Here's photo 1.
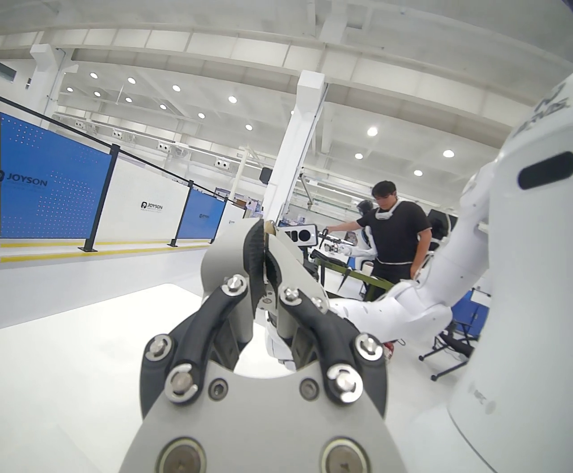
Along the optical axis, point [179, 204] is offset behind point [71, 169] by 162 centimetres.
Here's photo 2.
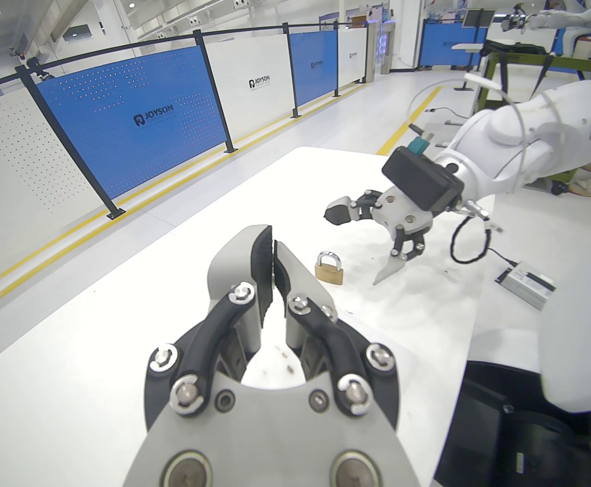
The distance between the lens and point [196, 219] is 56 centimetres.
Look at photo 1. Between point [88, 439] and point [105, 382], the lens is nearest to point [88, 439].
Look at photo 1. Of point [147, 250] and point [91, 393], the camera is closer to point [91, 393].
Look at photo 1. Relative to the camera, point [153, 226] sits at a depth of 306 centimetres.
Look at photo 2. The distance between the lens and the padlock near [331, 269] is 35 centimetres.
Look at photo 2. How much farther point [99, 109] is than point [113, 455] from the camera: 134 centimetres.
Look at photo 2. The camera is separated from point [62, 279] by 137 centimetres.
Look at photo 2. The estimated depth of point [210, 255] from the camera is 45 centimetres.
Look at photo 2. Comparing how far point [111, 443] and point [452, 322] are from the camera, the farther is point [452, 322].
